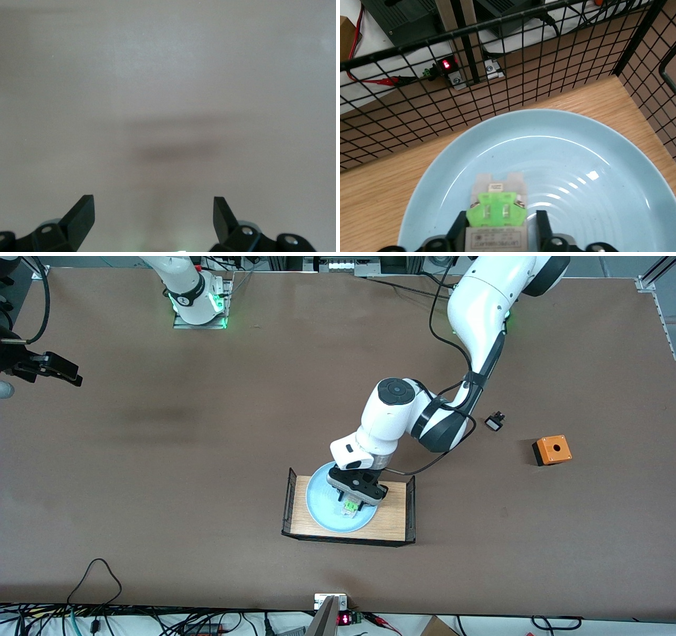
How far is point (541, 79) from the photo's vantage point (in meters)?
0.406

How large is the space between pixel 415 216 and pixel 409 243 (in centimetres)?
1.6

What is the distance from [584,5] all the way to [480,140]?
0.374 ft

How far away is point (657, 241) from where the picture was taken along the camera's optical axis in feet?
0.479

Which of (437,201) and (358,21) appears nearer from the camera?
(437,201)

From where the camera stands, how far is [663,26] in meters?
0.451

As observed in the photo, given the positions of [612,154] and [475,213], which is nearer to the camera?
[475,213]

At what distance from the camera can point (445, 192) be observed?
16.7cm

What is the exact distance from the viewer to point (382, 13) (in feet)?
1.374

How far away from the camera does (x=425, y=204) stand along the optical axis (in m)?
0.158

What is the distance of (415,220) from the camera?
15.2 cm

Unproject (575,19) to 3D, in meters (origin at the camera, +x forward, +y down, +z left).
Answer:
(0.463, -0.212, -0.134)

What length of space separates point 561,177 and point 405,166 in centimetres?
12.3

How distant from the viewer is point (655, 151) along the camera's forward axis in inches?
7.03

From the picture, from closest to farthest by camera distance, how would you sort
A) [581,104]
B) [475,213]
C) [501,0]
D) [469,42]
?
[475,213] → [581,104] → [469,42] → [501,0]

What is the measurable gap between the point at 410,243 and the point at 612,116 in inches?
7.01

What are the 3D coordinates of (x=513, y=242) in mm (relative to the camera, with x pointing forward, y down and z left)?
(131, 68, -3)

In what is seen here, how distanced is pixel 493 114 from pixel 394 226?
0.771 ft

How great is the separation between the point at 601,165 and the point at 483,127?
93 mm

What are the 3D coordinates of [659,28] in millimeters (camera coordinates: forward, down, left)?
(450, -194, -298)

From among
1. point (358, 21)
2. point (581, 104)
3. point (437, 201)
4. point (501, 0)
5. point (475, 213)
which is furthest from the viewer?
point (358, 21)

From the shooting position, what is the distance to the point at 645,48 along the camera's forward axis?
42.9 cm

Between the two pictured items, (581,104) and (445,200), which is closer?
(445,200)
